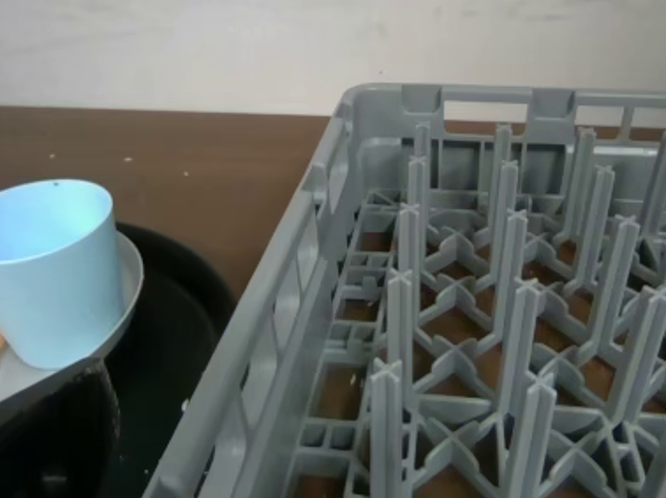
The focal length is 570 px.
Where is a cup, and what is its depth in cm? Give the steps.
Position in the image: (43, 229)
Endpoints: (5, 190), (105, 337)
Size in pixels = sqrt((105 - 5)^2 + (337 - 190)^2) = 178 px
Real size: about 10.0 cm
Depth = focal length * real size / size in pixels = 570 * 10.0 / 178 = 32.0 cm
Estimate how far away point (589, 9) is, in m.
0.557
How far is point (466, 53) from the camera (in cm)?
59.1
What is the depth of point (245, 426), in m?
0.207
